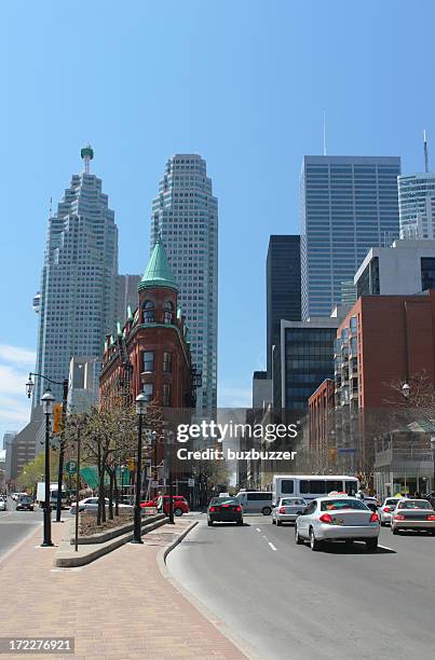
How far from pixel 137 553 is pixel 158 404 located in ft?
180

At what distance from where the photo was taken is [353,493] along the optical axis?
161 feet

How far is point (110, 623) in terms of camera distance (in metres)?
9.15

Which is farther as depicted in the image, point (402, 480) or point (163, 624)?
point (402, 480)

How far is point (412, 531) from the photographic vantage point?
31.6m

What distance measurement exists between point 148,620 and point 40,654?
220 centimetres

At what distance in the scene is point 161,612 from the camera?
10.1 m

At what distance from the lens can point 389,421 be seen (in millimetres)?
72188

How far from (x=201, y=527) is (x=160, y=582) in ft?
81.2

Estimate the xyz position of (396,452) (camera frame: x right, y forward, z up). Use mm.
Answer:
(16195, 66625, -11073)

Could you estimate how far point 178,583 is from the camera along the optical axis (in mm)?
13547

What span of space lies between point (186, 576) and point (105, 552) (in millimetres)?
4366

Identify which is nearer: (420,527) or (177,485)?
(420,527)

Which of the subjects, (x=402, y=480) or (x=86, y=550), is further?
(x=402, y=480)

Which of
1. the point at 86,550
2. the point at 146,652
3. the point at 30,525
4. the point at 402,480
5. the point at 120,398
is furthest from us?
the point at 402,480

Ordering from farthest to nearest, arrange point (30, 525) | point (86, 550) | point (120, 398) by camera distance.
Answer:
point (120, 398), point (30, 525), point (86, 550)

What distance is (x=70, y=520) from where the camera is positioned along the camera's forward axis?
39.5 meters

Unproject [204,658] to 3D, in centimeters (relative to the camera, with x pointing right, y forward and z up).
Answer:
(-13, 730, -326)

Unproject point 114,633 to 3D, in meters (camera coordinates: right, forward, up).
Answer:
(-1.19, 8.55, -3.53)

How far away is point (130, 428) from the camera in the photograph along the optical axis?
127 ft

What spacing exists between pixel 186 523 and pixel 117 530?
50.9 ft

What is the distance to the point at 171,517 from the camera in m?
38.8

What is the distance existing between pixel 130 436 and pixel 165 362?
39441 millimetres
